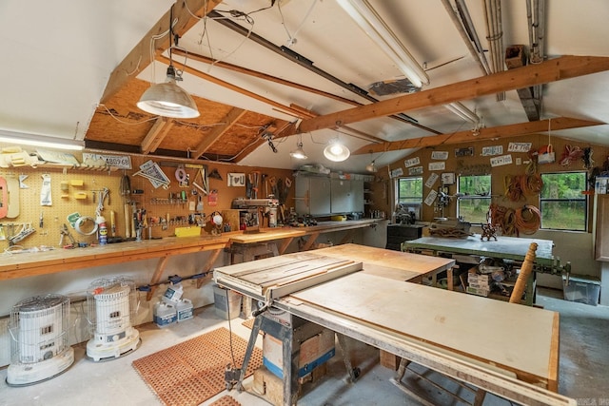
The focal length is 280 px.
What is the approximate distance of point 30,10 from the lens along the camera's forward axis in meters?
1.69

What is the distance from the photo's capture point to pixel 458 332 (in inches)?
49.4

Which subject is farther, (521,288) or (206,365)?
(206,365)

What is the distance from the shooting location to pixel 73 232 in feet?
9.94

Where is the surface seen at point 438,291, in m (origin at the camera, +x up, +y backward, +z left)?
(-0.57, -1.81, -0.86)

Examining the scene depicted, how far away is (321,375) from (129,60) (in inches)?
120

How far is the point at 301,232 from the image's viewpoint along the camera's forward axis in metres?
4.48

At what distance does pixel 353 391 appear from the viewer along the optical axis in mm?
2324

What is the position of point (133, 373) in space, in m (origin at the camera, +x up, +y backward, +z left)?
(-1.55, -2.57, 1.56)

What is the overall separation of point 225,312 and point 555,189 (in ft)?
19.0

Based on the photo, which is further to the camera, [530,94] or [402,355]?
[530,94]

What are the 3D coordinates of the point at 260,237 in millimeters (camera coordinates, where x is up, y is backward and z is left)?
(-464, -3824, 599)

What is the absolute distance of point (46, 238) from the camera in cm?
286

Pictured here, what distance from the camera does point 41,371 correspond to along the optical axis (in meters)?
2.46

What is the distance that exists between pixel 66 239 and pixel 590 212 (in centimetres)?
733

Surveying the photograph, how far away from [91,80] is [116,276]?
217 cm

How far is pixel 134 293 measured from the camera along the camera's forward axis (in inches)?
133

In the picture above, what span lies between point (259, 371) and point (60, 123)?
9.72 ft

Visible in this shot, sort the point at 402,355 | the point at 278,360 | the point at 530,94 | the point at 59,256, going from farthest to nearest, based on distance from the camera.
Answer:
the point at 530,94 → the point at 59,256 → the point at 278,360 → the point at 402,355

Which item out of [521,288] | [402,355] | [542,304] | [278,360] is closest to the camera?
[402,355]

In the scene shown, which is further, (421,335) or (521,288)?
(521,288)

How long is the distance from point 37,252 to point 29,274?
0.49 metres

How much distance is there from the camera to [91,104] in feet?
8.68
